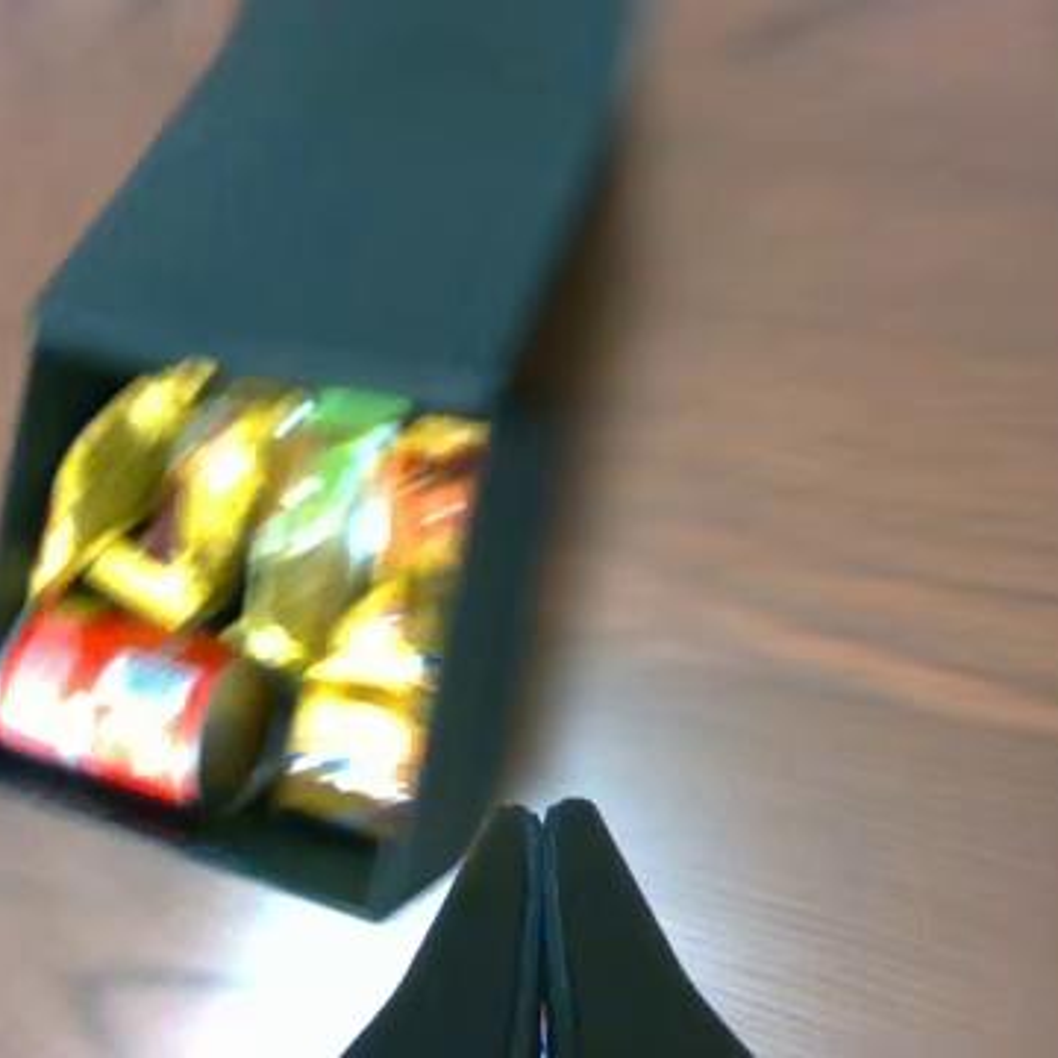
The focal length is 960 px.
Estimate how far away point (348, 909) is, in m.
0.319
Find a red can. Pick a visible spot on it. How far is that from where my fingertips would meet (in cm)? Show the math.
Where the fingertips would meet: at (527, 874), depth ≈ 9.5 cm
Red can: at (121, 700), depth ≈ 36.0 cm
Ahead = object depth - fingertip depth = 36.0 - 9.5 = 26.5 cm
Right of the fingertips ≈ -15.4 cm
Down from the fingertips ≈ 3.2 cm
Straight-line distance = √(ahead² + right² + down²) = √(26.5² + (-15.4)² + 3.2²) = 30.8 cm
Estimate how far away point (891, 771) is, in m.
0.344
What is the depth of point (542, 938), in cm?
7.7
